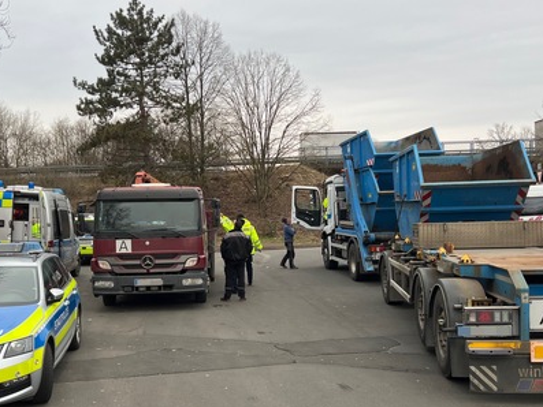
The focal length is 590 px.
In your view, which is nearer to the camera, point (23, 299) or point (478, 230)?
point (23, 299)

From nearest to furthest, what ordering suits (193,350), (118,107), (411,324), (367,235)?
1. (193,350)
2. (411,324)
3. (367,235)
4. (118,107)

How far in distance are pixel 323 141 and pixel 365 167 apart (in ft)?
102

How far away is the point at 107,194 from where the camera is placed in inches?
455

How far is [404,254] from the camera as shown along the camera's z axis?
10319 mm

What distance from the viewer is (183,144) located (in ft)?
123

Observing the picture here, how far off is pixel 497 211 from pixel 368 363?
4115 millimetres

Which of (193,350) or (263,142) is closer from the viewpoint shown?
(193,350)

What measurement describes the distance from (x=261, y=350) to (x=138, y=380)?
1.96m

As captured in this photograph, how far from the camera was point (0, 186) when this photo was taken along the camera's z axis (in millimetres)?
16373

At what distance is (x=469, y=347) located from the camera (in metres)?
5.55

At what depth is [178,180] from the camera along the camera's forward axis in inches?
1501

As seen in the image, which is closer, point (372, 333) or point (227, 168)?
point (372, 333)

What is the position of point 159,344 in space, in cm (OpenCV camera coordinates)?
(-161, 203, 836)

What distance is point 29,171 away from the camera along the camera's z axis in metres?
43.6

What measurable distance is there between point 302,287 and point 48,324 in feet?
30.1

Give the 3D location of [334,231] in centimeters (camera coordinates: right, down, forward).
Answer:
(186, 84, 1757)

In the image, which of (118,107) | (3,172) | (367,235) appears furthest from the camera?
(3,172)

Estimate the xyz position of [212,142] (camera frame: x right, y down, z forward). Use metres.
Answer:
(-3.79, -3.89, 38.23)

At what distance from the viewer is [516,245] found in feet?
28.8

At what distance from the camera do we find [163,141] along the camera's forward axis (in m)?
36.6

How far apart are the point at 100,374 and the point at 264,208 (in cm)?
3326

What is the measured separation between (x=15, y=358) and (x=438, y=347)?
4464mm
